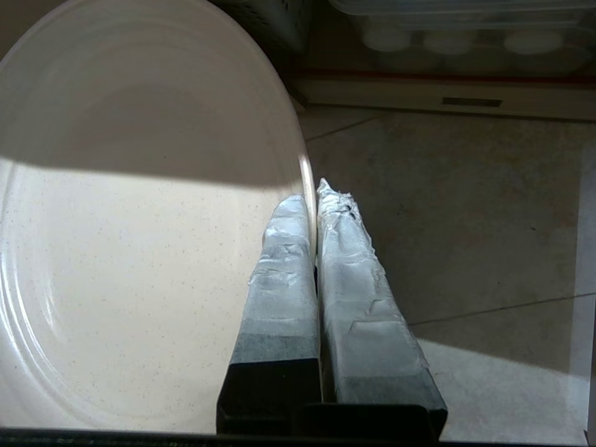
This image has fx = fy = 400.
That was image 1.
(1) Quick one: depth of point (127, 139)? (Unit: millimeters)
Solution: around 186 mm
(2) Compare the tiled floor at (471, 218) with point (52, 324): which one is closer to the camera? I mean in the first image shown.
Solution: point (52, 324)
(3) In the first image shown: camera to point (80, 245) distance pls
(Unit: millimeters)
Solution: around 192 mm
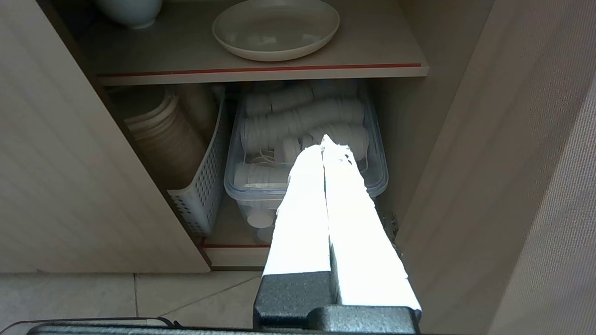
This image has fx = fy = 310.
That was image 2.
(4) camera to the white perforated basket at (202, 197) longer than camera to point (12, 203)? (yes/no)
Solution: yes
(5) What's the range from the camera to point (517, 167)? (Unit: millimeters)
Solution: around 256 mm
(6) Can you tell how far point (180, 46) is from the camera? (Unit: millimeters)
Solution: around 495 mm
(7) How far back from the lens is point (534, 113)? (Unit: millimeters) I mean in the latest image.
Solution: around 233 mm
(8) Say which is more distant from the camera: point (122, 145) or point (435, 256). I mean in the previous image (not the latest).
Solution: point (435, 256)
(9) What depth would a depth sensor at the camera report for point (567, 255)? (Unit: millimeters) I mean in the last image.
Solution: around 217 mm
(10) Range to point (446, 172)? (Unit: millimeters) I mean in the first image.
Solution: around 626 mm
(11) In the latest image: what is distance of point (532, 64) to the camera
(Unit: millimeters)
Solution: around 231 mm
